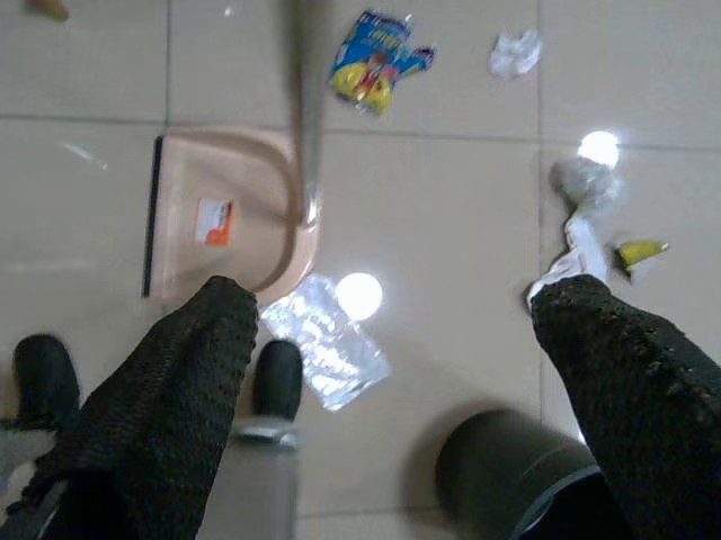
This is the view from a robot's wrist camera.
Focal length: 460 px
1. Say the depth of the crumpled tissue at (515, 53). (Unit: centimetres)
67.9 centimeters
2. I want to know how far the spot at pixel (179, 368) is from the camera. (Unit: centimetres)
6.8 centimeters
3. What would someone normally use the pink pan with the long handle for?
Collecting swept-up dirt and litter.
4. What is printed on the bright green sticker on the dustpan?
The sticker on the dustpan is orange and white, not green, and its print is too blurry to read.
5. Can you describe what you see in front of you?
I'm looking down at a shiny, light tiled floor with my two dark, textured gripper fingers reaching in from the lower corners. Scattered about are a blue and yellow wrapper, clear plastic, white crumpled scraps and a small yellow piece, along with a pinkish dustpan. Someone's dark shoes are at the lower left, and a dark rounded container stands at the bottom.
